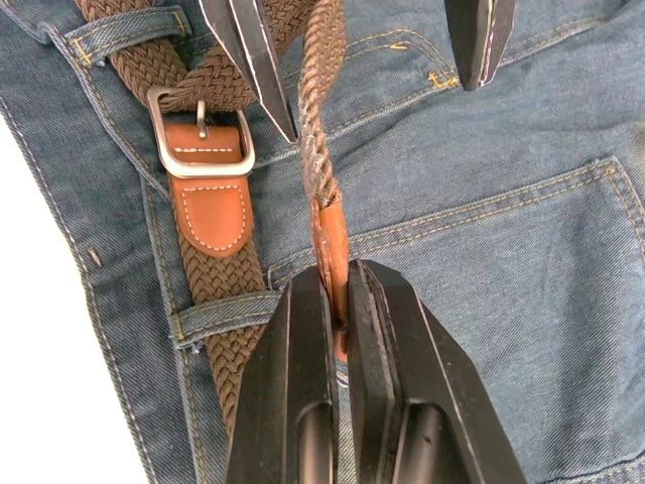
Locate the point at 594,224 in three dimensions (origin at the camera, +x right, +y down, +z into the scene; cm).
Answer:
(15.3, -0.8, 22.0)

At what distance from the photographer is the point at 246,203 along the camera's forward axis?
168 mm

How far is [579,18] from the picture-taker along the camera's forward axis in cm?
24.9

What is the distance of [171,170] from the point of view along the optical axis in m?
0.153

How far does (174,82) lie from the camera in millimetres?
170

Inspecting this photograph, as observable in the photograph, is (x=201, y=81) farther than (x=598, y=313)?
No

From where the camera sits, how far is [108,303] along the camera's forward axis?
157 mm

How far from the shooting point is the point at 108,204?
0.547 ft

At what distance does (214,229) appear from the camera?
0.160 m

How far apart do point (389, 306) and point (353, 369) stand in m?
0.013

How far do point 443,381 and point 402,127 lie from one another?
0.173 meters

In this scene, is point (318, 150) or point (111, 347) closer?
point (318, 150)

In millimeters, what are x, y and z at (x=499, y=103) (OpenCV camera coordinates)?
(101, -77, 223)

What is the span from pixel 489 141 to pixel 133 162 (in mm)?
182

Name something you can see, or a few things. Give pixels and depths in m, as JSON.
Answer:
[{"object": "buckle", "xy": [198, 131], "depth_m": 0.161}, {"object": "braided belt", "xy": [217, 277], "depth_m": 0.158}]

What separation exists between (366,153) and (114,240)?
0.408 ft

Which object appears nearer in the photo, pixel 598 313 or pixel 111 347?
pixel 111 347

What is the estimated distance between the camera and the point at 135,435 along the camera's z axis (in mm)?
149
